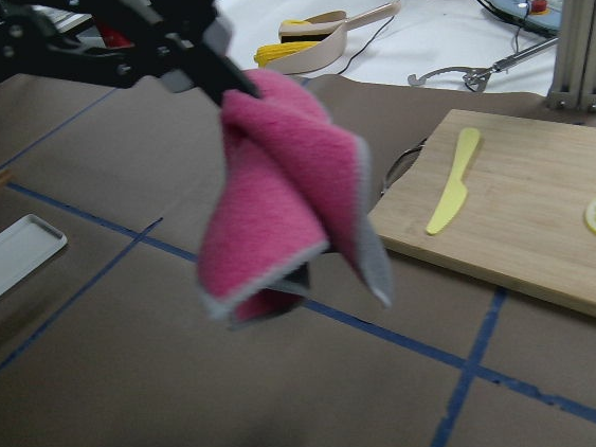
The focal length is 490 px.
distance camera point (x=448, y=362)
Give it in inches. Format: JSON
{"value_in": 15.3}

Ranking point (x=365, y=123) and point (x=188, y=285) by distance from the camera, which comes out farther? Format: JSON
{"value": "point (x=365, y=123)"}

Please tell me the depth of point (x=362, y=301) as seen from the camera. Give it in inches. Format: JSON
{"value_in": 17.8}

